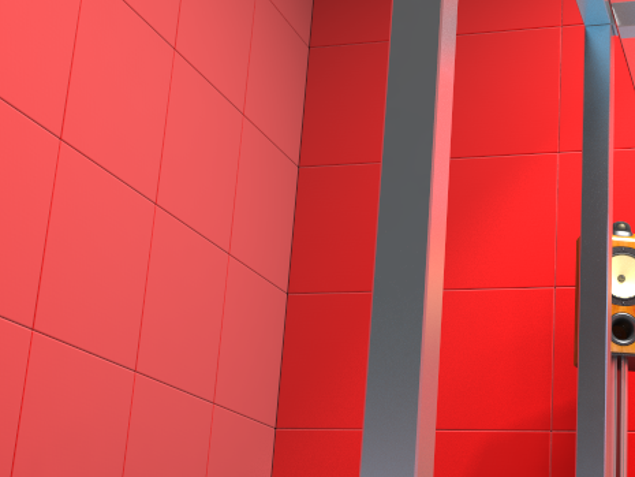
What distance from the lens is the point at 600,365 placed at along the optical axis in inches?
39.3

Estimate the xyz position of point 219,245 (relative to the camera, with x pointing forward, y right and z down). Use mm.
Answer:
(3995, -317, 23)

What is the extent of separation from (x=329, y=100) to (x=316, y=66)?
16 cm

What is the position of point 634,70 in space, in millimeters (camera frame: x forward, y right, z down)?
(788, 209, -111)

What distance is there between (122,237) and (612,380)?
146cm

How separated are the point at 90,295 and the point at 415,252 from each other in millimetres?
2837

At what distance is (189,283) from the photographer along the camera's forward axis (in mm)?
3791

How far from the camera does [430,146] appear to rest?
53cm

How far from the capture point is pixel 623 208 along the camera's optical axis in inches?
162

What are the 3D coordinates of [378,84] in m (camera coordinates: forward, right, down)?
(4.63, 0.24, -0.59)

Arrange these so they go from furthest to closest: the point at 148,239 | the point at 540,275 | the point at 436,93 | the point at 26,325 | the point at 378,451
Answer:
1. the point at 540,275
2. the point at 148,239
3. the point at 26,325
4. the point at 436,93
5. the point at 378,451

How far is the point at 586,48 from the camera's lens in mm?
1092

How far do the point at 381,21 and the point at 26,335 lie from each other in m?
2.23

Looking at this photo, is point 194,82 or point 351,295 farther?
point 351,295

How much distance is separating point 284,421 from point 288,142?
1.04 metres

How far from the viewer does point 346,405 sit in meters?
4.28

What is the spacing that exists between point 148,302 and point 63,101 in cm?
66

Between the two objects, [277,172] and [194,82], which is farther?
[277,172]

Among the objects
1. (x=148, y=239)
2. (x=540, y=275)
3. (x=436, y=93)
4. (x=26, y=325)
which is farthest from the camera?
(x=540, y=275)

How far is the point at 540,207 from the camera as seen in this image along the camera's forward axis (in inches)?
167

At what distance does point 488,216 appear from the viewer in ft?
14.1

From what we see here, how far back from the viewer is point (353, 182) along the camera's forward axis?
4544 millimetres

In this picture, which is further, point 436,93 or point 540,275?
point 540,275
